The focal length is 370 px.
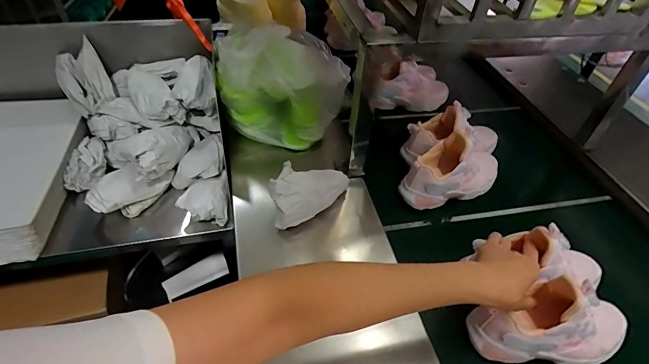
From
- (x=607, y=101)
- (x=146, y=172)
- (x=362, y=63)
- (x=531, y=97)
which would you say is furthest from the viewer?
(x=531, y=97)

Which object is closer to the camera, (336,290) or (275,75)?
(336,290)

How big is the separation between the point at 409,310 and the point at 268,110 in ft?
1.56

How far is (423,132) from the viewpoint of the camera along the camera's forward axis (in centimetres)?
71.2

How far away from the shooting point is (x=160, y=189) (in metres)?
0.69

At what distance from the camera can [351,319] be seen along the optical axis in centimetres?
34.9

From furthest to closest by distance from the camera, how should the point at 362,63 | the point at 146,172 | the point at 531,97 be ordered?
the point at 531,97 > the point at 146,172 > the point at 362,63

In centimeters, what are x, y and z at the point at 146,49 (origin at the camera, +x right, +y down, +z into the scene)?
(-40.6, -30.3, 84.2)

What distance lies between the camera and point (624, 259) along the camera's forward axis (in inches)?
28.62

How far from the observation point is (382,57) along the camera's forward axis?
1.775 ft

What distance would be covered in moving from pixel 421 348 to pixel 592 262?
298 mm

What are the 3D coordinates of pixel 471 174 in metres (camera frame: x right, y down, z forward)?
(0.267, -0.013, 0.673)

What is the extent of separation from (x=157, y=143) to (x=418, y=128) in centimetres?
47.9

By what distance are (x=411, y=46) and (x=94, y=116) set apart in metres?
0.62

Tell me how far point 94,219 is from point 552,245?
74.2cm

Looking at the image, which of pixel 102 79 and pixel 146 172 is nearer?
pixel 146 172

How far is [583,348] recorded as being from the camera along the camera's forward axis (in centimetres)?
47.3

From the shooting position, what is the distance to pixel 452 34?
529mm

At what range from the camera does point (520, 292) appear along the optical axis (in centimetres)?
41.6

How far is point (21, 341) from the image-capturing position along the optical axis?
7.60 inches

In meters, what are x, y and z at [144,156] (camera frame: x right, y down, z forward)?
(-0.310, -0.045, 0.634)

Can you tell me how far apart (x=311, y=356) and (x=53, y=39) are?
777mm

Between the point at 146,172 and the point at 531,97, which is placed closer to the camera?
the point at 146,172
